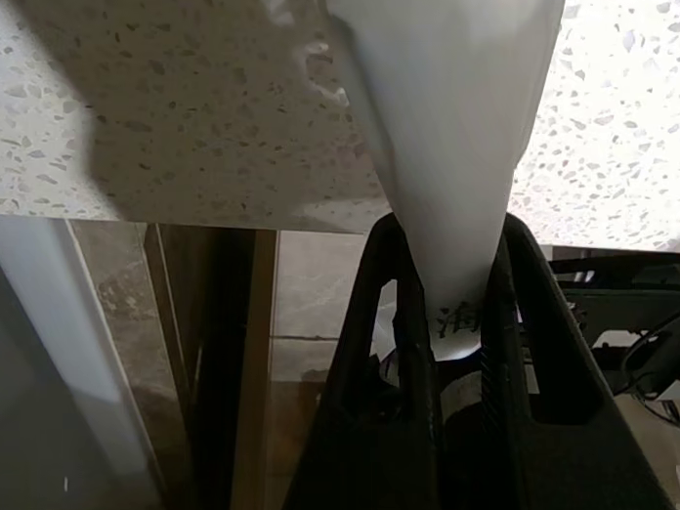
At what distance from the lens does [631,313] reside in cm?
41.6

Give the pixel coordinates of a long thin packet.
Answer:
(443, 75)

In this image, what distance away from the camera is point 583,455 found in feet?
0.25

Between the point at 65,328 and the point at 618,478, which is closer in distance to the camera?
the point at 618,478

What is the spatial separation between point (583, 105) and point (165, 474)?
1.09 meters

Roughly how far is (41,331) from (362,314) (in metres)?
0.71

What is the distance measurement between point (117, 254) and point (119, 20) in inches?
20.89

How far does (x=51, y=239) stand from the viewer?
60.6cm

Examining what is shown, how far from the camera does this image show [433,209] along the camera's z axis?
0.332 ft

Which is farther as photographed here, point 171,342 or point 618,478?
point 171,342

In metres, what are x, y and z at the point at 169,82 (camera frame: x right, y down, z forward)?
(-0.046, -0.047, 0.179)

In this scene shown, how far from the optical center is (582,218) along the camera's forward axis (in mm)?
226

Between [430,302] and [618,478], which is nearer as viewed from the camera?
[618,478]

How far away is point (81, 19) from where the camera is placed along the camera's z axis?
0.16 metres

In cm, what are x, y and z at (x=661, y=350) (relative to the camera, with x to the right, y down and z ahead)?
(23.8, 7.1, 45.2)

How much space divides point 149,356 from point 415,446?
2.601 ft

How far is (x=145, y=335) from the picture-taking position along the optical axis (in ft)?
2.58

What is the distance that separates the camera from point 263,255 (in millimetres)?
1281
